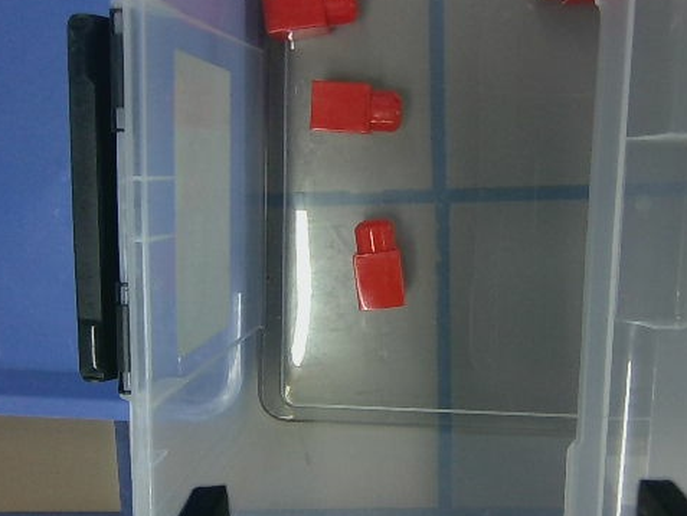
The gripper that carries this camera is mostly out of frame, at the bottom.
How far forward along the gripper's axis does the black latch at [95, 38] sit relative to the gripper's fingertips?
16.4 cm.

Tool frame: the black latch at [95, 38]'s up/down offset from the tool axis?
14.1 cm up.

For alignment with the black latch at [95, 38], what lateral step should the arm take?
14.4 cm to the left.

